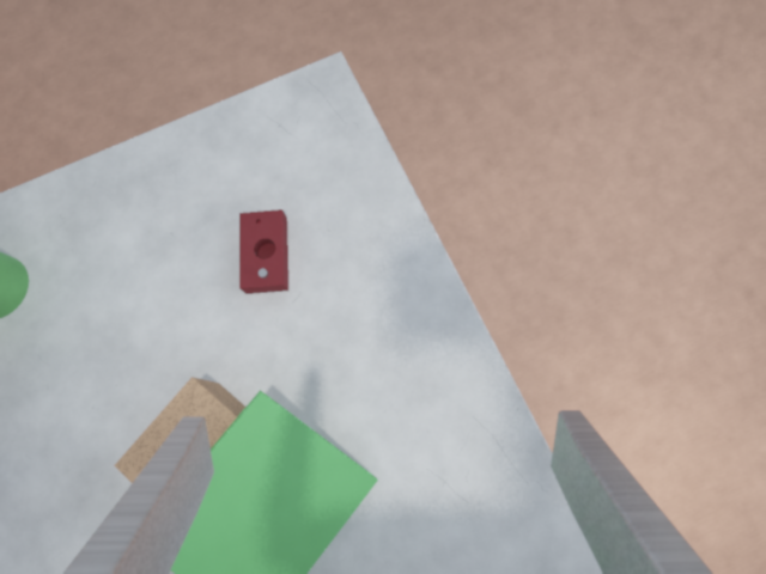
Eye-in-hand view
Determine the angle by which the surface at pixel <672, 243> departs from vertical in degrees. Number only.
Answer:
90
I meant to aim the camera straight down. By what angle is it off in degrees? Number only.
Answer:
15
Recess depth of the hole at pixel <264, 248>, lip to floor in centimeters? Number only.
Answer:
1.4
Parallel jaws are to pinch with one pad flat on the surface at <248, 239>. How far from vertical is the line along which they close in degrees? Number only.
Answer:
1
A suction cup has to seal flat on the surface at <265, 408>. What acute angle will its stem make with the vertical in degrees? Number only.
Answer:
31
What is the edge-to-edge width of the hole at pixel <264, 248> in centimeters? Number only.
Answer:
2.1
